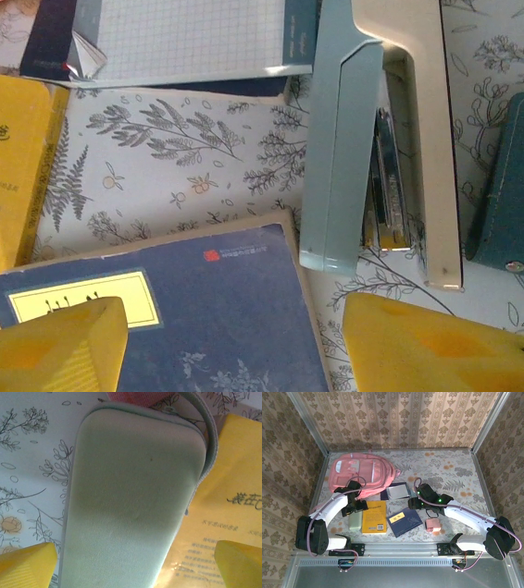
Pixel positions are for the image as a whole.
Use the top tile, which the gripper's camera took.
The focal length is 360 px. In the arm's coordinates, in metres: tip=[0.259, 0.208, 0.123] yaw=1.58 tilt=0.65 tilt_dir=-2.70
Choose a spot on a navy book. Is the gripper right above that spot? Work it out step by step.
Navy book: at (200, 313)
Going straight down, the gripper lands at: (283, 273)
Error right in the image ~ -0.044 m
Error up in the image ~ -0.022 m
Image right, in the arm's axes = (cos(yaw), sin(yaw)) = (cos(1.58), sin(1.58)) = (-0.009, 1.000)
Image up, in the arm's axes = (-sin(yaw), cos(yaw)) = (-1.000, -0.009)
Move = error right * image right + error up * image up = -0.044 * (-0.009, 1.000) + (-0.022) * (-1.000, -0.009) = (0.022, -0.044) m
New position = tip + move = (0.259, 0.208) + (0.022, -0.044) = (0.281, 0.164) m
Length of the move = sqrt(0.022**2 + (-0.044)**2) = 0.049 m
Lined up (within 0.02 m)? 0.049 >= 0.02, so no
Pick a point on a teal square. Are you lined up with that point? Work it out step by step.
Teal square: at (501, 189)
Going straight down, the gripper lands at: (283, 273)
Error right in the image ~ 0.095 m
Error up in the image ~ 0.036 m
Image right, in the arm's axes = (cos(yaw), sin(yaw)) = (cos(1.58), sin(1.58)) = (-0.009, 1.000)
Image up, in the arm's axes = (-sin(yaw), cos(yaw)) = (-1.000, -0.009)
Move = error right * image right + error up * image up = 0.095 * (-0.009, 1.000) + 0.036 * (-1.000, -0.009) = (-0.037, 0.095) m
New position = tip + move = (0.259, 0.208) + (-0.037, 0.095) = (0.222, 0.303) m
Length of the move = sqrt((-0.037)**2 + 0.095**2) = 0.102 m
Lined up (within 0.02 m)? 0.102 >= 0.02, so no
